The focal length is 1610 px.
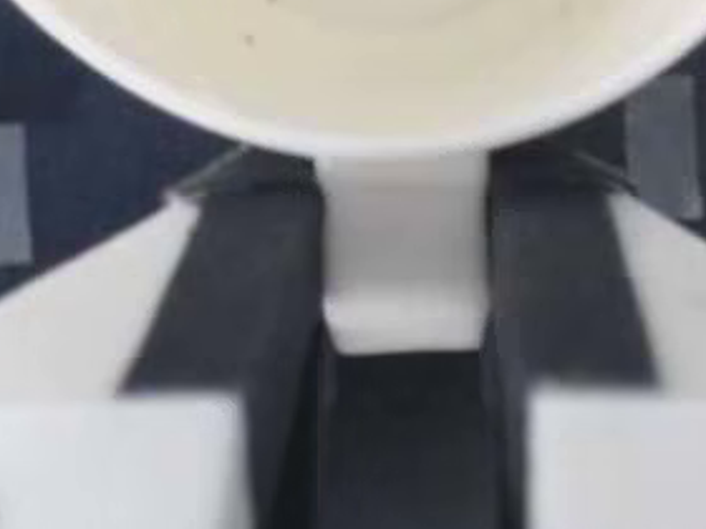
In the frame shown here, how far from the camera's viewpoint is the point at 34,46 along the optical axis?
0.212 meters

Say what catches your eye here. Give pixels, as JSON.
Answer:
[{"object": "white handle", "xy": [404, 270]}]

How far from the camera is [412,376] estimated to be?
0.713 ft

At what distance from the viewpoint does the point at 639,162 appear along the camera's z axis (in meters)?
0.213

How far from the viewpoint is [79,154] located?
0.214 m

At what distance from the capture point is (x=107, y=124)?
0.213 m

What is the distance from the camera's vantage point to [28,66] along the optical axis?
0.212m

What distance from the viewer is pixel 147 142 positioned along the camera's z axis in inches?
8.41
